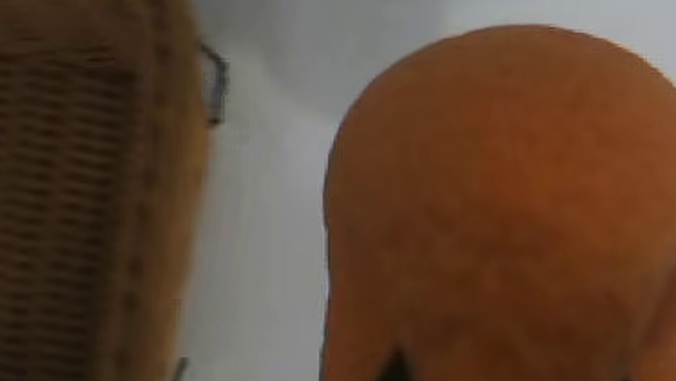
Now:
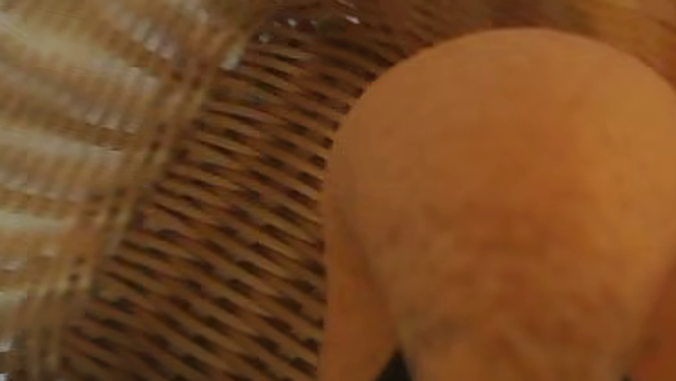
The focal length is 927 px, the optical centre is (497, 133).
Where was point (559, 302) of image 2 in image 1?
moved
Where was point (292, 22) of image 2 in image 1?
out of view
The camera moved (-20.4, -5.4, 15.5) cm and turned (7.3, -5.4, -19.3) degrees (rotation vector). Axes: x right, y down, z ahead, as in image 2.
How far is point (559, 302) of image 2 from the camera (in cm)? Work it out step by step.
Match in image 1: it moved, so can't triangulate
Depth by eye ~ 8.8 cm
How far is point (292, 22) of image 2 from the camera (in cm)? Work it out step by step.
Match in image 1: out of view, so can't triangulate
Depth by eye ~ 28.6 cm
